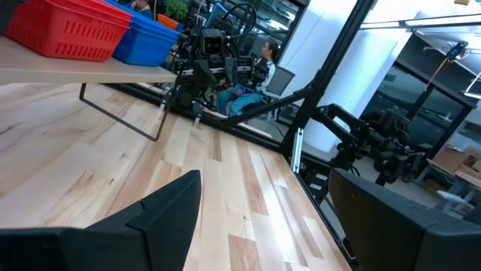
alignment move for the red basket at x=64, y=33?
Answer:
20.6 centimeters to the left, then 7.3 centimeters up
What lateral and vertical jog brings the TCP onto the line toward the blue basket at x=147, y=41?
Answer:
17.0 centimeters to the left, then 7.0 centimeters up
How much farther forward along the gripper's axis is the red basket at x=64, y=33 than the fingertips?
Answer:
about 18.9 centimeters
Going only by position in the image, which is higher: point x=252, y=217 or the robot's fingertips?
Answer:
the robot's fingertips
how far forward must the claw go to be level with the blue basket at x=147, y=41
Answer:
about 33.8 centimeters
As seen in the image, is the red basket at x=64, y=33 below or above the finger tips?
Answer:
above
